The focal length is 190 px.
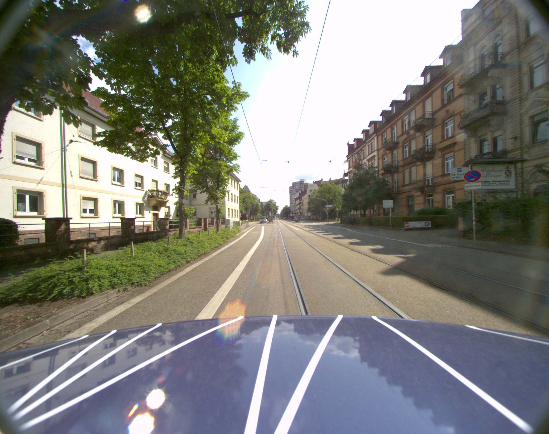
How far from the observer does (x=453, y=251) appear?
891cm

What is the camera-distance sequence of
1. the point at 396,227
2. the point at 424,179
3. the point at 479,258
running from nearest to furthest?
the point at 479,258, the point at 396,227, the point at 424,179

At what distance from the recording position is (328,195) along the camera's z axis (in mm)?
65838

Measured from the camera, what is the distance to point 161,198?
22.9m

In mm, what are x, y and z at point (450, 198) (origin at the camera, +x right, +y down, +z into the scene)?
(18225, -2164, 20134)

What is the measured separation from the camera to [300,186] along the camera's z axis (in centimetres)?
4360

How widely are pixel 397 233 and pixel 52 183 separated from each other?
25.9m

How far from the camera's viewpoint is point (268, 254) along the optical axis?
8.93 metres

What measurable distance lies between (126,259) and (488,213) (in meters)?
16.7

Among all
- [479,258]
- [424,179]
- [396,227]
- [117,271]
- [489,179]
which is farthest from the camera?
[424,179]

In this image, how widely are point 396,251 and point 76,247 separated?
1409 cm

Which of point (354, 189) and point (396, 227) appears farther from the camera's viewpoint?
point (354, 189)

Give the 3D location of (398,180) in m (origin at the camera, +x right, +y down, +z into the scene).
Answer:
(17.78, -5.53, 27.96)

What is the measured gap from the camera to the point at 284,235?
1878cm

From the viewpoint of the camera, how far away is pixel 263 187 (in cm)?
4411

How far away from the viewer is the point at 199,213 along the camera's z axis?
1290 inches

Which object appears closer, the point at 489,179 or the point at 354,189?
the point at 489,179

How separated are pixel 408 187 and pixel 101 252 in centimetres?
3116

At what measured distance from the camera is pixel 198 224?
21916mm

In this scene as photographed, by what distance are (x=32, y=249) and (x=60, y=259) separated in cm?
91

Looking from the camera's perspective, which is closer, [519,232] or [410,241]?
[519,232]

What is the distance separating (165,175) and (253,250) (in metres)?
21.6

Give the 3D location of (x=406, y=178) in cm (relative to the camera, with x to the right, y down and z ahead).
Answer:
(1781, -550, 2623)
